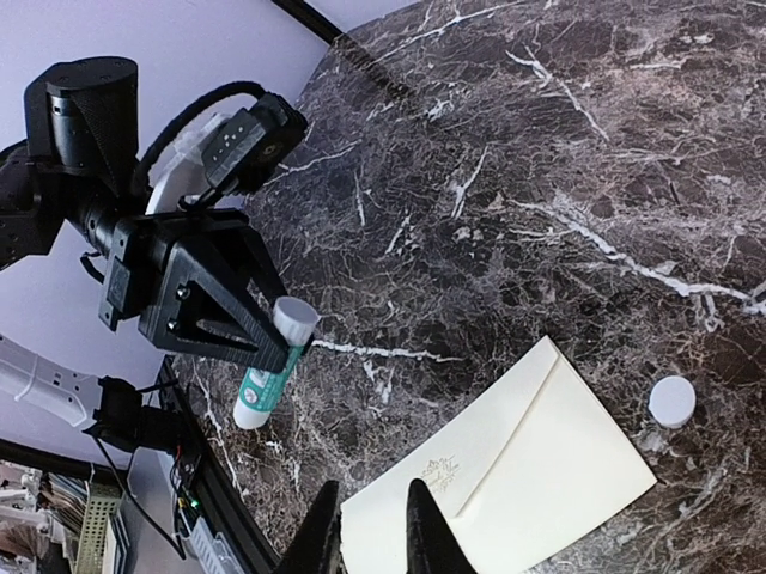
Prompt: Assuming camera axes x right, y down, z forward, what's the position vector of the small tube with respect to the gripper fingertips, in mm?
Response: (-60, 3, 119)

